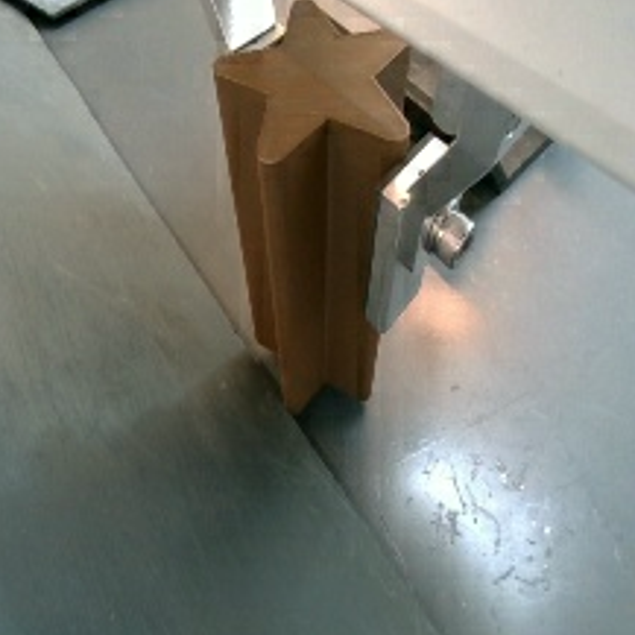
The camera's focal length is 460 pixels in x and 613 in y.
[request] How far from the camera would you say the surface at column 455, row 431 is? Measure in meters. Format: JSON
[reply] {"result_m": 0.19}
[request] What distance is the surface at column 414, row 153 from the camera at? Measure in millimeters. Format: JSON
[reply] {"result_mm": 111}
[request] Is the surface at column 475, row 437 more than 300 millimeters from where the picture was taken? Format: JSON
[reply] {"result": false}
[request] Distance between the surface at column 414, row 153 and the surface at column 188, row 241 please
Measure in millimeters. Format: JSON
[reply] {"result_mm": 157}
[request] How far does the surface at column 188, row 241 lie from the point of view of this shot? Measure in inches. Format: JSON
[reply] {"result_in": 9}
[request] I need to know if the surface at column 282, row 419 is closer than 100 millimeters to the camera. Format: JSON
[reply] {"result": false}
